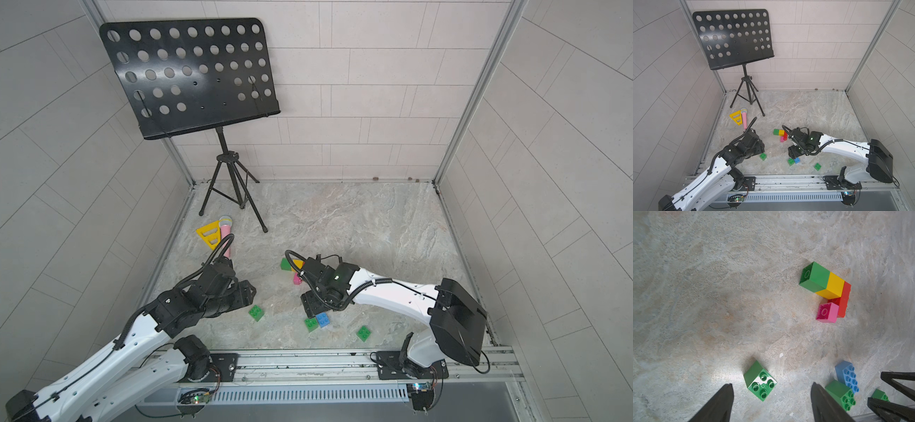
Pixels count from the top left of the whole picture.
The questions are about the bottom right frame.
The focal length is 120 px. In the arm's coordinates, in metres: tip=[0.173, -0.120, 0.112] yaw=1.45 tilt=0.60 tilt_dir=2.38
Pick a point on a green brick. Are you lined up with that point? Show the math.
Green brick: pixel (761, 382)
Spot straight below the gripper: (748, 355)
Gap right in the image ≈ 0.010 m
Gap up in the image ≈ -0.027 m
Image right, in the arm's axes = (cos(yaw), sin(yaw)) = (cos(1.45), sin(1.45)) = (0.121, 0.993)
Image up, in the arm's axes = (-sin(yaw), cos(yaw)) = (-0.993, 0.121)
Move = gap right × image right + gap up × image up = 0.010 × (0.121, 0.993) + (-0.027) × (-0.993, 0.121) = (0.028, 0.007) m
Goal = tip + move = (0.173, -0.120) + (0.028, 0.007) = (0.201, -0.113) m
Distance to move = √(0.028² + 0.007²) = 0.029 m
Lined up (within 0.02 m)? 0.029 ≥ 0.02, so no
